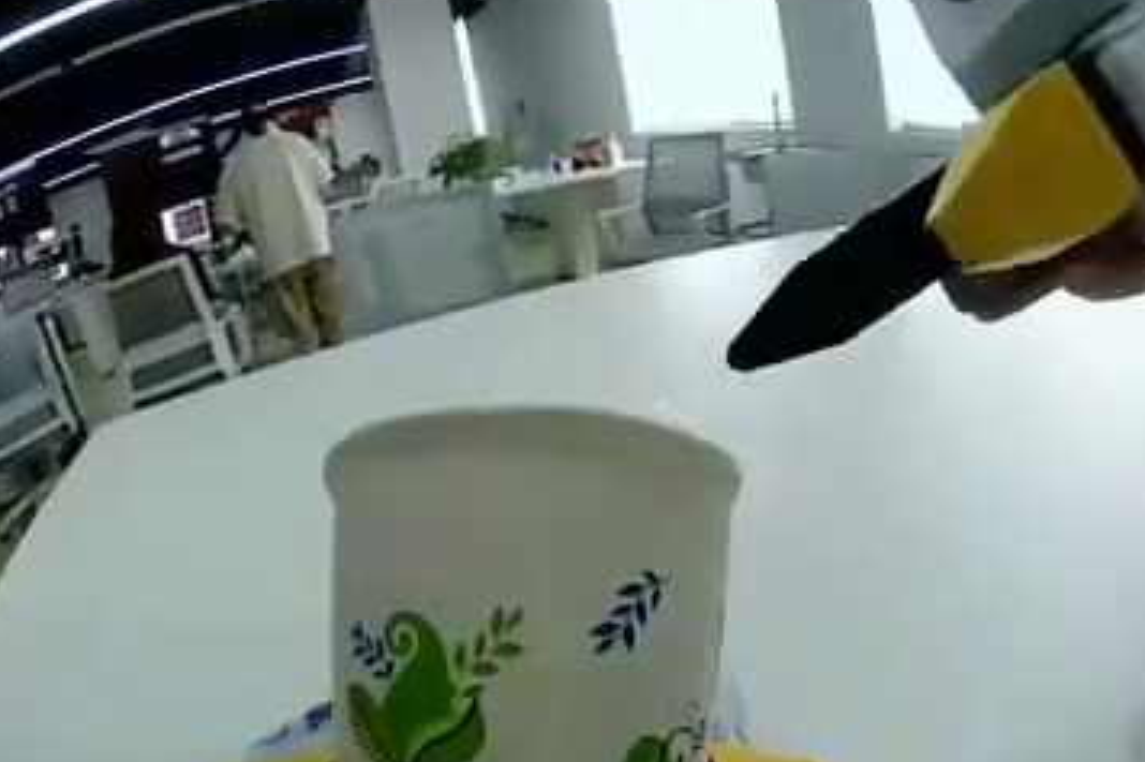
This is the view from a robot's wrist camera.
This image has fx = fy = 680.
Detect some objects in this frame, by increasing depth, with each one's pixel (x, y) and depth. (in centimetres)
1. office chair: [683, 207]; 293.5 cm
2. white desk: [574, 204]; 347.5 cm
3. green potted plant: [464, 159]; 353.7 cm

